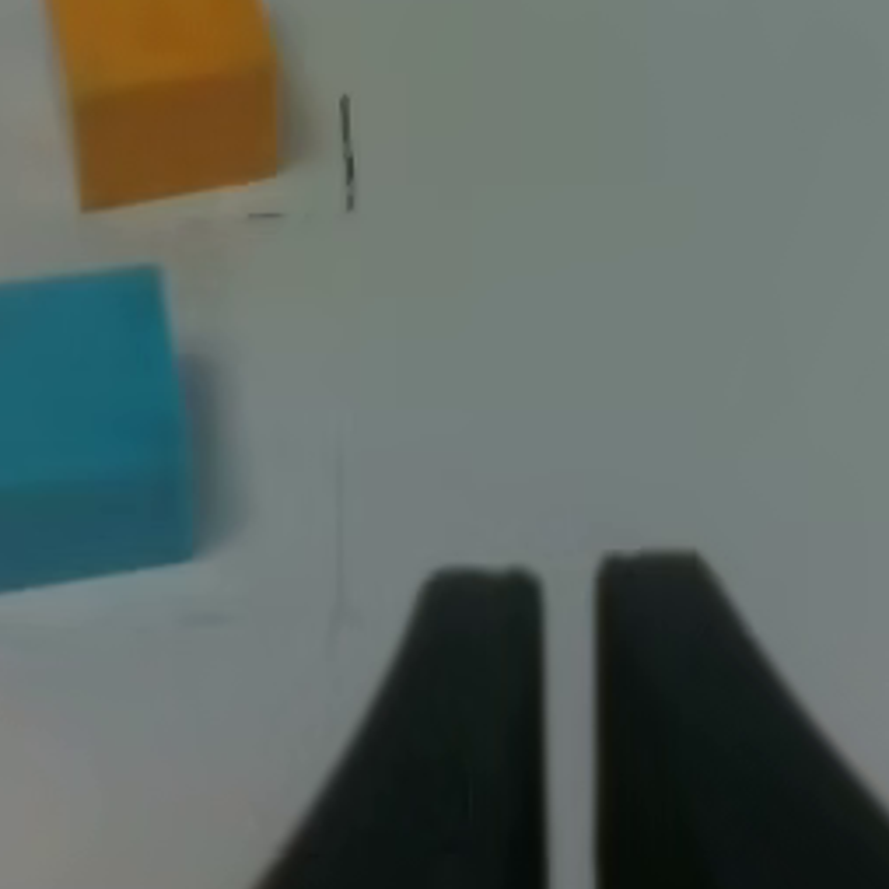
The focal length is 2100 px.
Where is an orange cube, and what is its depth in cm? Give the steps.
Position in the image: (166, 57)
Edge pixels: (64, 76), (274, 38)
Size in the image = √((274 - 64)² + (76 - 38)²) = 213 px
Actual size ≈ 4.1 cm
Depth = focal length · actual size / size in the image = 2100 · 4.1 / 213 = 40.4 cm
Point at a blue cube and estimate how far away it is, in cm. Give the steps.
Position in the image: (71, 428)
Edge pixels: (40, 277), (86, 578)
Size in the image = √((86 - 40)² + (578 - 277)²) = 304 px
Actual size ≈ 5.4 cm
Depth = focal length · actual size / size in the image = 2100 · 5.4 / 304 = 37.3 cm
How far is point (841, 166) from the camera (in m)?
0.45
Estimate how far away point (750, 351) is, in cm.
41.5
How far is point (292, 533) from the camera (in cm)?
38.6
